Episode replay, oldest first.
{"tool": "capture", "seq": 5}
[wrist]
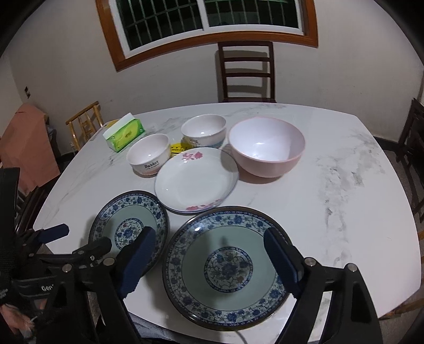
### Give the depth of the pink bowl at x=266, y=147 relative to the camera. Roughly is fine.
about 14 in

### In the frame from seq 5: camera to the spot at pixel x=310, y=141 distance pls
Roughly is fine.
about 15 in

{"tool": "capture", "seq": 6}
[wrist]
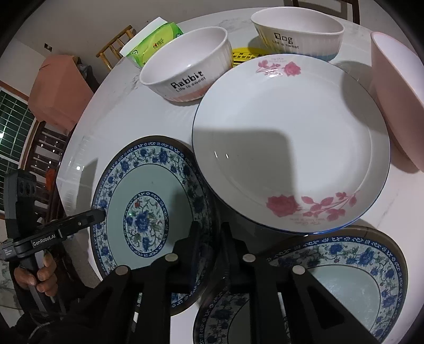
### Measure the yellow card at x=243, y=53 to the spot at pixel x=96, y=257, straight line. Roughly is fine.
about 14 in

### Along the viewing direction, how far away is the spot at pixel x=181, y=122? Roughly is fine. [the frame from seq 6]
about 7 in

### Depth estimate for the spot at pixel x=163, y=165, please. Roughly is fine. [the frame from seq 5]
about 14 in

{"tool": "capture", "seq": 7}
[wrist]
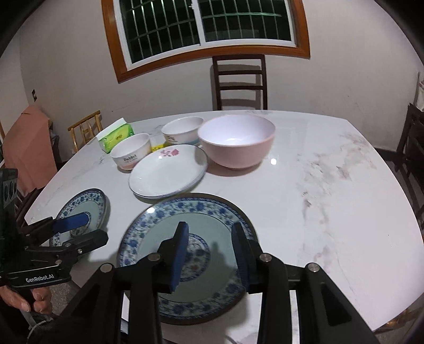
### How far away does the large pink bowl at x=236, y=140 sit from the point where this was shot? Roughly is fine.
about 14 in

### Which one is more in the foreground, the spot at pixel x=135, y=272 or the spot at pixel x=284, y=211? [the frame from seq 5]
the spot at pixel x=135, y=272

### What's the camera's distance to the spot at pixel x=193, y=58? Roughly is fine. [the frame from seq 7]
about 36 in

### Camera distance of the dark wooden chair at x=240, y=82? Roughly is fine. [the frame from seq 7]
about 39 in

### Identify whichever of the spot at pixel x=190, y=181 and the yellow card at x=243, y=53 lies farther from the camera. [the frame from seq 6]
the yellow card at x=243, y=53

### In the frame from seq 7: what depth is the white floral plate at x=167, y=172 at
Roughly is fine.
about 14 in

